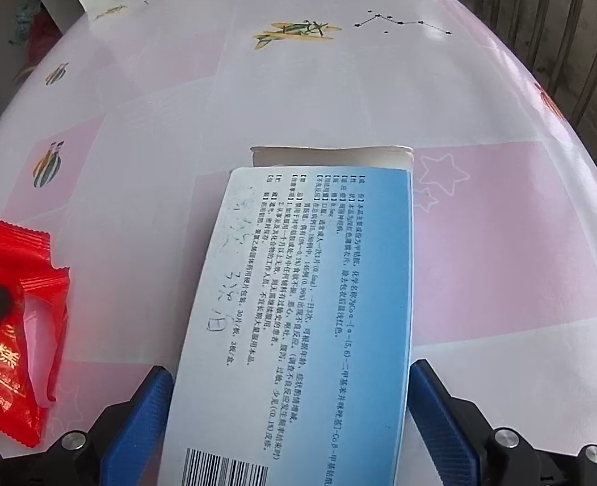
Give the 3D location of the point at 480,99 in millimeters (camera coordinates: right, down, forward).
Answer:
(105, -86, 172)

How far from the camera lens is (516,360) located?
0.342 ft

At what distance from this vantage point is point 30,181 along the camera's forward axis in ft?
0.715

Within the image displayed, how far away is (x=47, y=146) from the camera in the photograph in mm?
237

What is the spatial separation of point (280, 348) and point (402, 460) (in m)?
0.058

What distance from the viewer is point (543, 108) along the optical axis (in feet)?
0.538

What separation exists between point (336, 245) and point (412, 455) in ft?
0.246

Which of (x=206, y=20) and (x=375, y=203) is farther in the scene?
(x=206, y=20)

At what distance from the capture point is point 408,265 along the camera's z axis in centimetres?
10.2

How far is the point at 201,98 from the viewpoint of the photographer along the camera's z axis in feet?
0.704

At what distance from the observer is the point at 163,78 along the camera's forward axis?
243mm

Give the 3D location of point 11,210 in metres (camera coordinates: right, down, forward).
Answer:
(-0.225, -0.033, 0.207)

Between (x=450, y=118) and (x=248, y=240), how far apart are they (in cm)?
12.8

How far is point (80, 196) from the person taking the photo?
0.627ft

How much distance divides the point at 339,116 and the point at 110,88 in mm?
216

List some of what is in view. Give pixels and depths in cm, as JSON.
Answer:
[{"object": "blue box", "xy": [291, 358], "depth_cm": 9.4}]

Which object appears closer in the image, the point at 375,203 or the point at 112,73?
the point at 375,203

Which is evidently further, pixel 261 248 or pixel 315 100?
pixel 315 100
